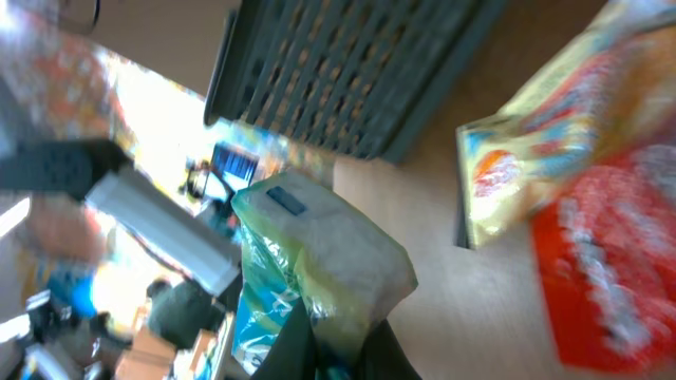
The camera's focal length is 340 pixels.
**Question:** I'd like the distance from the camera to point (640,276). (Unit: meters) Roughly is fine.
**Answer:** About 0.14 meters.

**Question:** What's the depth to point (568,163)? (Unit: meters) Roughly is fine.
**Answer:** About 0.19 meters.

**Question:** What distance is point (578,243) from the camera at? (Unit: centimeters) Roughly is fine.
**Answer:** About 17 centimeters.

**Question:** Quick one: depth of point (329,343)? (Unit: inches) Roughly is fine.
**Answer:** About 3 inches.

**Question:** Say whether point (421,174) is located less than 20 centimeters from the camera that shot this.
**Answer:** Nope.

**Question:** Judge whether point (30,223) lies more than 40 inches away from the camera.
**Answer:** Yep.

